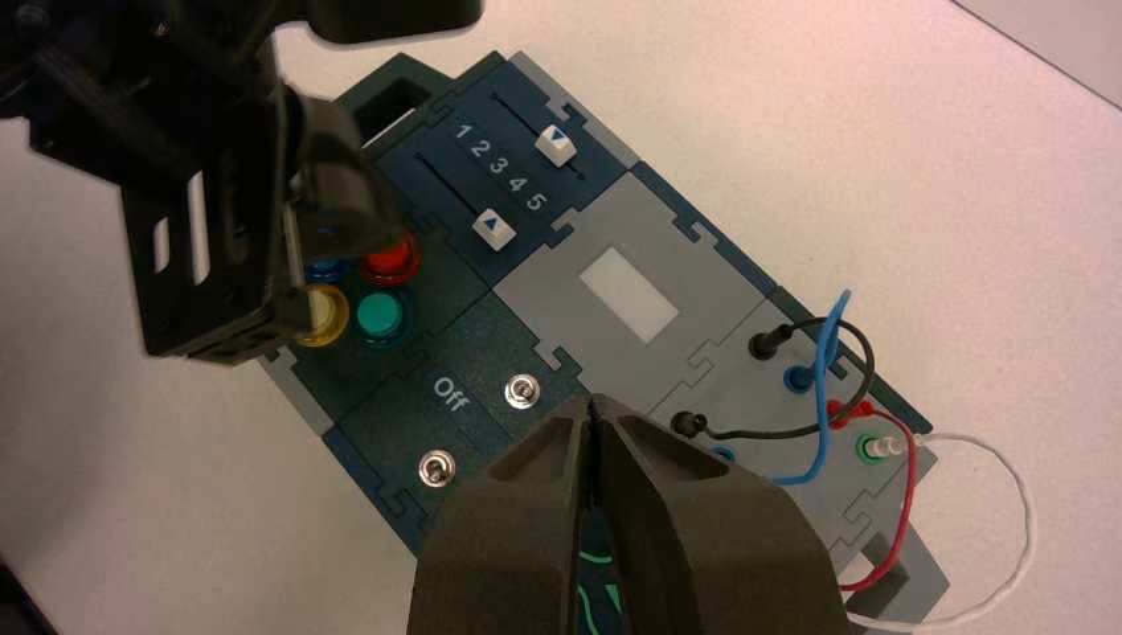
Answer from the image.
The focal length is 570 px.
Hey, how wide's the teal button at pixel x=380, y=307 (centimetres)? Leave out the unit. 2.2
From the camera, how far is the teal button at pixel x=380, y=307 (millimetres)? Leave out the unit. 271
